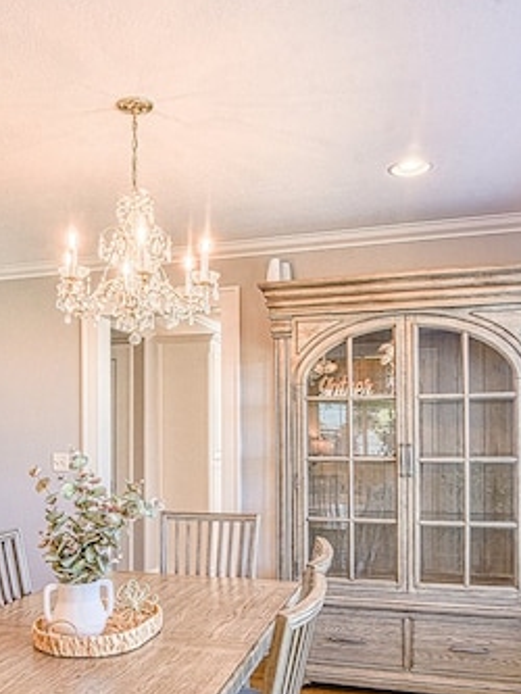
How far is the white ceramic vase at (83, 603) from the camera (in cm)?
200.6
